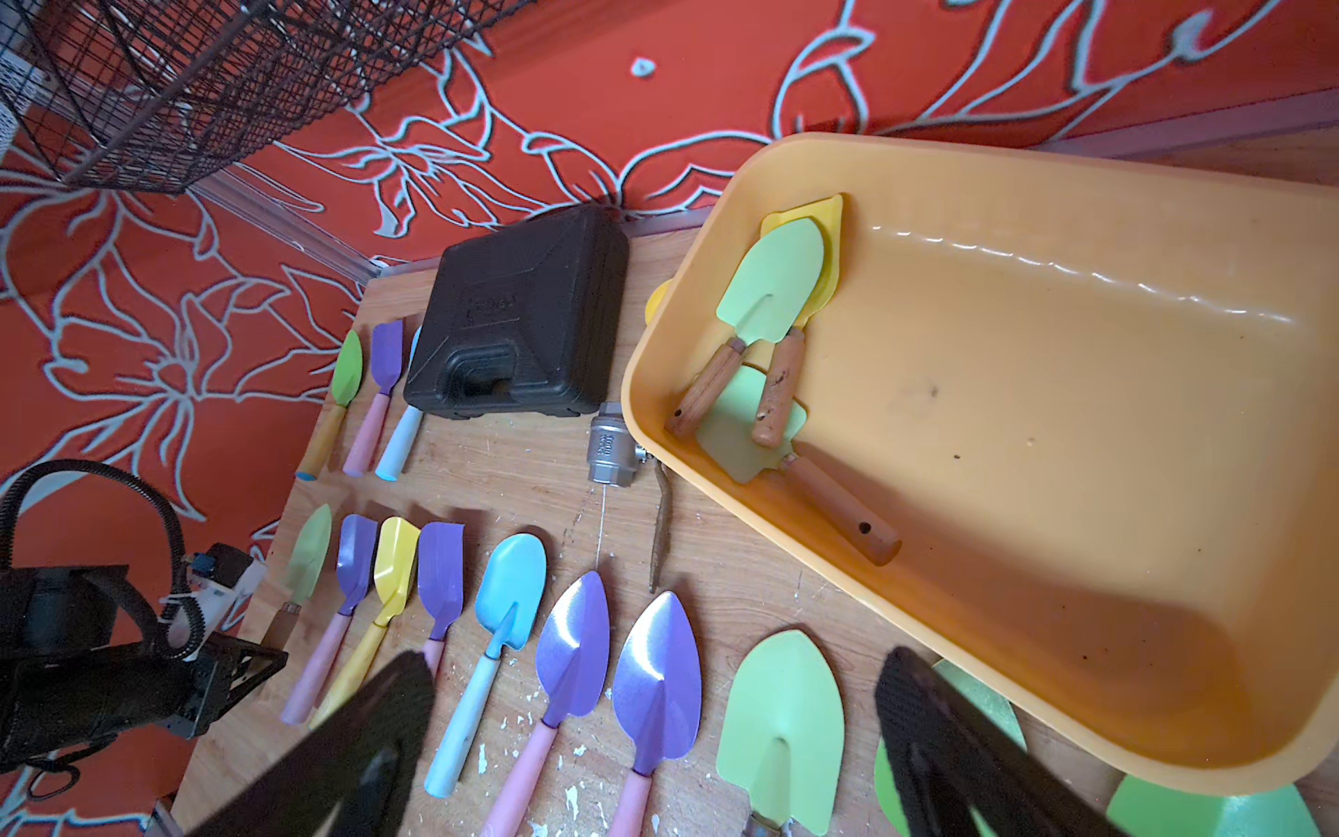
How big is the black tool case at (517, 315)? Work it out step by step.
True size ≈ 18.9 cm
Opposite edges: (502, 412), (532, 219)
Size in the image = √((532 - 502)² + (412 - 219)²) = 195 px
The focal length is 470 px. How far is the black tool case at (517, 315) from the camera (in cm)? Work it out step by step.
Distance = focal length · true size / size in the image = 470 · 18.9 / 195 = 45.6 cm
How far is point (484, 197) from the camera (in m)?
0.558
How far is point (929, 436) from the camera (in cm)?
30.7
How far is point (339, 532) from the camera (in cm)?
59.2
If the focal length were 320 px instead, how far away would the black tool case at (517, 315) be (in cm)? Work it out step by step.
Distance = focal length · true size / size in the image = 320 · 18.9 / 195 = 31.0 cm
